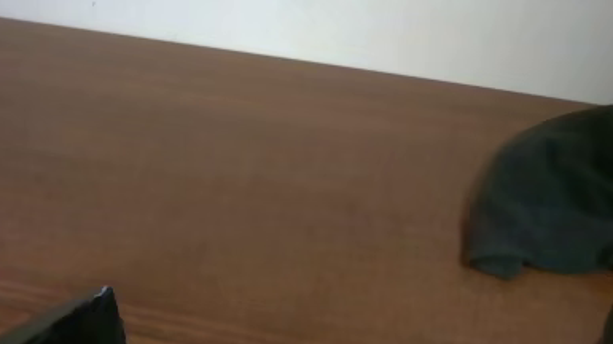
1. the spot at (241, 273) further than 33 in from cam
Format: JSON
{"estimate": false}
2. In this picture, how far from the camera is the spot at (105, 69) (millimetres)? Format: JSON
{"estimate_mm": 570}
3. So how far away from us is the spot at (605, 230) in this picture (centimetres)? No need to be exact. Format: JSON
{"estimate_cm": 36}
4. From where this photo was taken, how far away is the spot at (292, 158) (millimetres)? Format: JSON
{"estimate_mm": 455}
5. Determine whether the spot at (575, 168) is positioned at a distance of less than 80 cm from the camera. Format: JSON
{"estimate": true}
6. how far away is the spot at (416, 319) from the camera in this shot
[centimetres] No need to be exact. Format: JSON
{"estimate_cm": 32}
